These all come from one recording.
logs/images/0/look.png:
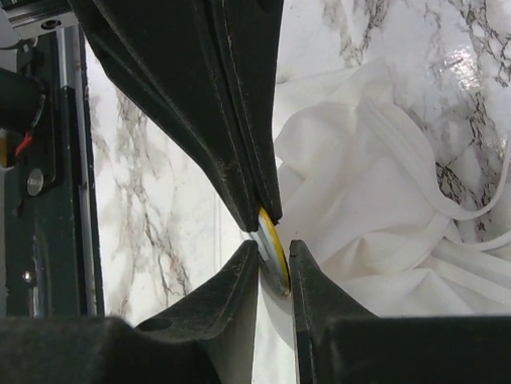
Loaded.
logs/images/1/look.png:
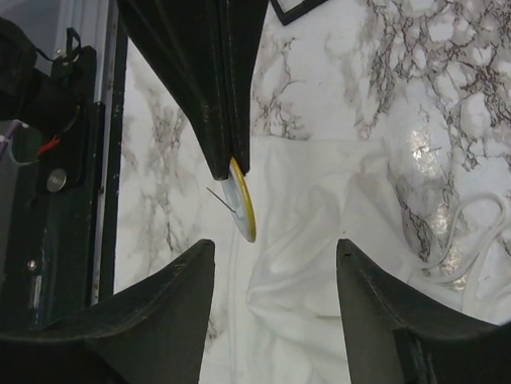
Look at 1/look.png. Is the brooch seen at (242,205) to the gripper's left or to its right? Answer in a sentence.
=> I'd say left.
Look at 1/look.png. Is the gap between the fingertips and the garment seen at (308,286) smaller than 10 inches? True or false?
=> True.
